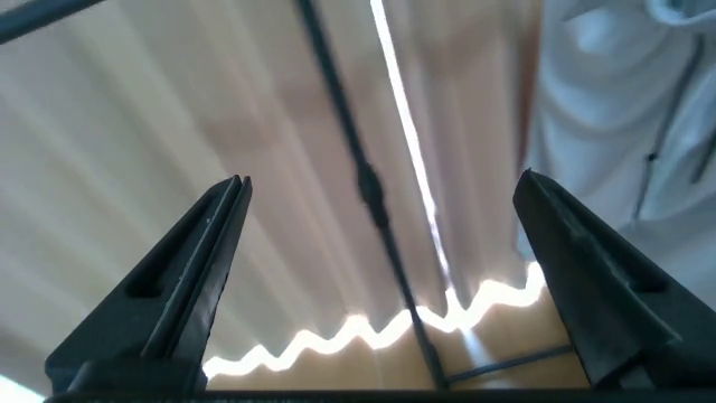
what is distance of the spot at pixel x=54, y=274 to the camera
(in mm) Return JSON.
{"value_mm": 798}
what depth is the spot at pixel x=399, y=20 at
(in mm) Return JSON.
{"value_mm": 562}
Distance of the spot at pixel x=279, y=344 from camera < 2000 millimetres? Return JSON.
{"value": true}
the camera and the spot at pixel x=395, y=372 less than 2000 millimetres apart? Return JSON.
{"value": true}
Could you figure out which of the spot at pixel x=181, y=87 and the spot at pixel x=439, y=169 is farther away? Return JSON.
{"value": "spot at pixel x=439, y=169"}
